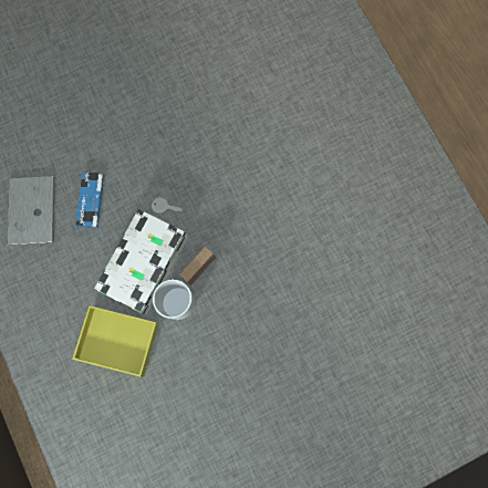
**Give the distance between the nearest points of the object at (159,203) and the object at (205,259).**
8.0 cm

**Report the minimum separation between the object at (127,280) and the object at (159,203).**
1.3 cm

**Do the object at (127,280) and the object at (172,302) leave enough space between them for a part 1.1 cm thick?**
no

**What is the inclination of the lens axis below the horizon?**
78 deg

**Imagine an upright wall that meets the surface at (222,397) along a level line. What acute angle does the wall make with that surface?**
90 deg

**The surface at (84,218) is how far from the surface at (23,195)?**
11.3 cm

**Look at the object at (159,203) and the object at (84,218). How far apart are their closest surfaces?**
8.5 cm

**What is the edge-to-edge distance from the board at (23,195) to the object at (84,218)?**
3.9 cm

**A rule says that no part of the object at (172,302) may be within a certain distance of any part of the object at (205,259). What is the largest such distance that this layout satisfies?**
0.6 cm

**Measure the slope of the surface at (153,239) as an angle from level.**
0 deg

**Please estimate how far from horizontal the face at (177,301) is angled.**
0 deg

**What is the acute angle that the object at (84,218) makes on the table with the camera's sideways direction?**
86 deg

